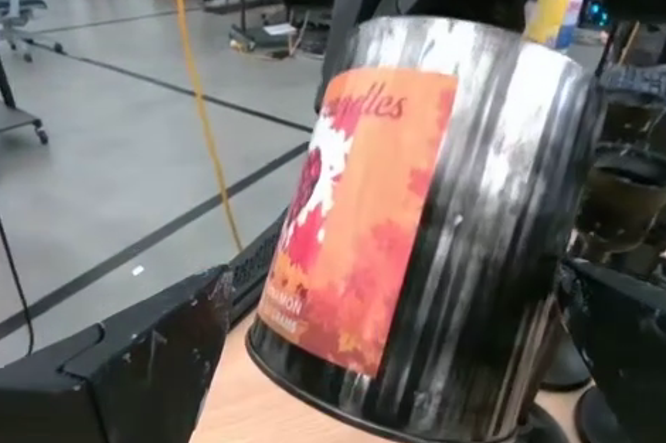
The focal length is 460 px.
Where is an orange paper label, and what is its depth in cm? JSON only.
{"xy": [349, 232], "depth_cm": 9.6}
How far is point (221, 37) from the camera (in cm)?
451.7
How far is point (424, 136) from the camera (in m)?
0.093
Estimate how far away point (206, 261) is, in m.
1.788
